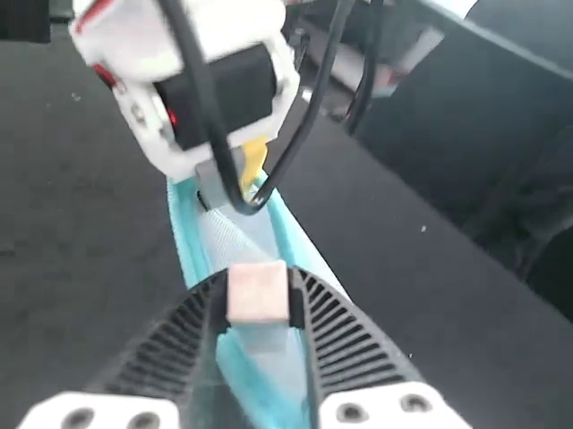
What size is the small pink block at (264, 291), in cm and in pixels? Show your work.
Physical span ≈ 1.7 cm
Opposite edges: (227, 293), (287, 291)
Span in the image = √((287 − 227)² + (293 − 291)²) = 60 px
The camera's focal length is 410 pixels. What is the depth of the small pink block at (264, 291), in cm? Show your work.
Distance = focal length × physical span ÷ span in the image = 410 × 1.7 ÷ 60 = 11.6 cm
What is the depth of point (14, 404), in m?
0.214
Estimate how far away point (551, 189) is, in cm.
67.2
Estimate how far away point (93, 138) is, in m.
0.378
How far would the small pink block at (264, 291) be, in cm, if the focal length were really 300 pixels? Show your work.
Distance = focal length × physical span ÷ span in the image = 300 × 1.7 ÷ 60 = 8.5 cm
